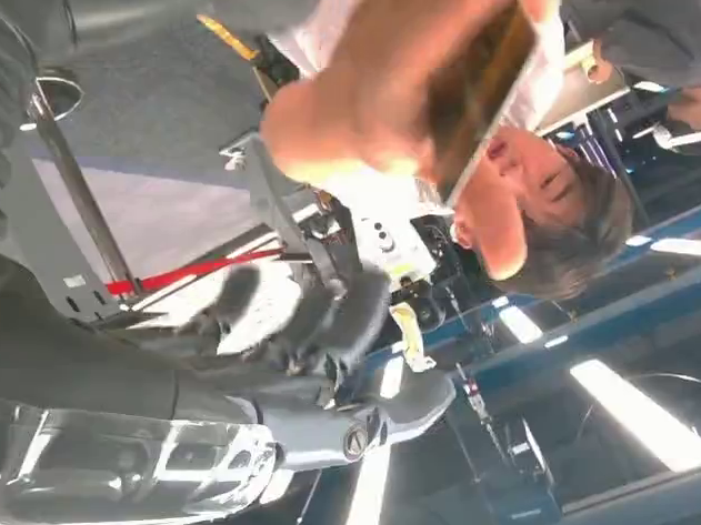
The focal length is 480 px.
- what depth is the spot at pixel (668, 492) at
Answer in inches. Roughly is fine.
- Approx. 86in.
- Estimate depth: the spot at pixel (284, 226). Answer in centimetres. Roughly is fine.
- Approx. 369cm.
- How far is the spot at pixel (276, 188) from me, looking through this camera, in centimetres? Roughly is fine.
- Approx. 379cm.
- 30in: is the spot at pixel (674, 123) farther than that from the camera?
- Yes.
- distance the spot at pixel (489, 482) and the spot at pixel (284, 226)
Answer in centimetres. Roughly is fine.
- Approx. 228cm.
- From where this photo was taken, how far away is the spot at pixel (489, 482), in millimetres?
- Approx. 2179mm.
